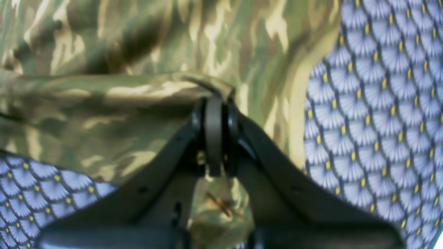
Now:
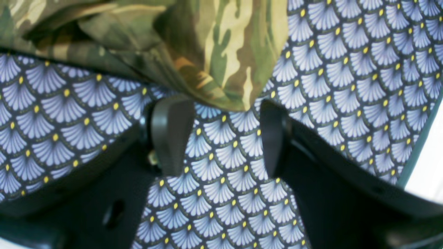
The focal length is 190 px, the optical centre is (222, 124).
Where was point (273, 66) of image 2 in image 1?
hidden
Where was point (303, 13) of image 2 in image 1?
[318, 139]
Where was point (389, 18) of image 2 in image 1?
[408, 140]
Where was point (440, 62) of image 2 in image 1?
out of view
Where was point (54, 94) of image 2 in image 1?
hidden
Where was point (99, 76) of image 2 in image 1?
hidden
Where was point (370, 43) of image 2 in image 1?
[388, 163]
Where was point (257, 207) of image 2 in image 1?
out of view
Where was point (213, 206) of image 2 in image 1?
out of view
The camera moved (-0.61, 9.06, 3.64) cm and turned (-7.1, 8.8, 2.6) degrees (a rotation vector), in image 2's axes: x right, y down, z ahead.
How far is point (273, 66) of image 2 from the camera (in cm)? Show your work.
Same point in image 1: hidden, so can't triangulate
Depth: about 17.5 cm
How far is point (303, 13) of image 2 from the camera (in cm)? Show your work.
Same point in image 1: (318, 139)
Lens distortion: small
With the camera's turn undone = (318, 139) rotated by (7.1, -8.8, -2.6) degrees = (284, 112)
Shift in y = 112 - 13 = 99 px
Pixels from centre = 112 - 124 = -12 px
Depth = (focal length * move down - pixels from centre * move ahead) / shift = (190 * 9.06 - (-12) * 3.64) / 99 = (1721.4 - (-43.68)) / 99 = 1765.08 / 99 = 17.8 cm
